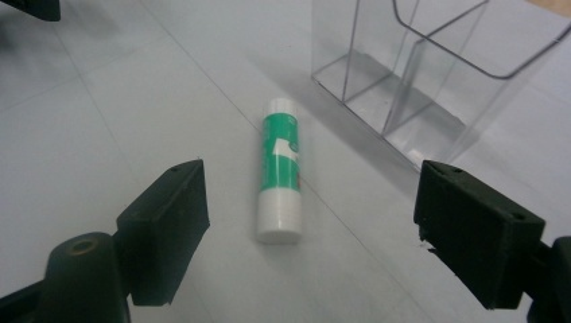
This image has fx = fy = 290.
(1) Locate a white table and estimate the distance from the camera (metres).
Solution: x=101, y=121, 0.235 m
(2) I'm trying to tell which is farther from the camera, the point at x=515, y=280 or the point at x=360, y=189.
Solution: The point at x=360, y=189
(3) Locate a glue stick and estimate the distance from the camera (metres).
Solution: x=282, y=170, 0.173 m
